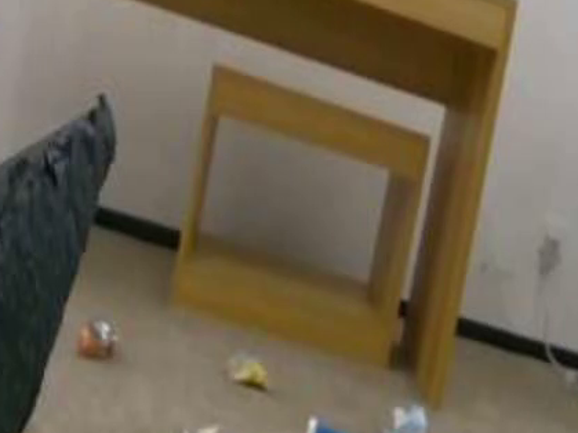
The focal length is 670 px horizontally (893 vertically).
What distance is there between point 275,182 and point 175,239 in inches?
13.94

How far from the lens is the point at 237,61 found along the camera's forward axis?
2214 mm

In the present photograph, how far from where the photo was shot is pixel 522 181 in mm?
2276

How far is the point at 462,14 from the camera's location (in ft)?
5.18

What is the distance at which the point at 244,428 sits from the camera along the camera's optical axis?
51.39 inches

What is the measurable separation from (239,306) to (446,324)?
0.54 m

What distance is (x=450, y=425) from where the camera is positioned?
159.7cm

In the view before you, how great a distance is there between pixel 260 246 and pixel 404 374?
2.168 feet

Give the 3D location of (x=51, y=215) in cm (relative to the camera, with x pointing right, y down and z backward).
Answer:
(-3.1, 0.0, -9.1)

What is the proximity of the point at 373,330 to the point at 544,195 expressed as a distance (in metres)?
0.88

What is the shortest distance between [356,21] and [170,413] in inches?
40.23

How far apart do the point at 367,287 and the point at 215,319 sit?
541 mm

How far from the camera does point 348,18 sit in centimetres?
189.7

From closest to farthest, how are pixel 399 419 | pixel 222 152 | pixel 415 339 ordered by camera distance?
pixel 399 419, pixel 415 339, pixel 222 152

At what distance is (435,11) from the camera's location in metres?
1.58

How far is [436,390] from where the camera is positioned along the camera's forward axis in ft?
5.43

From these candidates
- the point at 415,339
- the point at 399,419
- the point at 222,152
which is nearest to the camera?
the point at 399,419

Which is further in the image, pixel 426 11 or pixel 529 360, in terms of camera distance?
pixel 529 360

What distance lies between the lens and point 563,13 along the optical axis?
2.21 m

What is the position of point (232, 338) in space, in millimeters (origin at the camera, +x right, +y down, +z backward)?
(-139, 225, -1694)

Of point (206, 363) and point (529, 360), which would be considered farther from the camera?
point (529, 360)

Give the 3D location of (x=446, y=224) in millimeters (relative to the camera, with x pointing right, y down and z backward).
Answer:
(421, 15, -1762)

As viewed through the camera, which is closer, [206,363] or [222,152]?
[206,363]
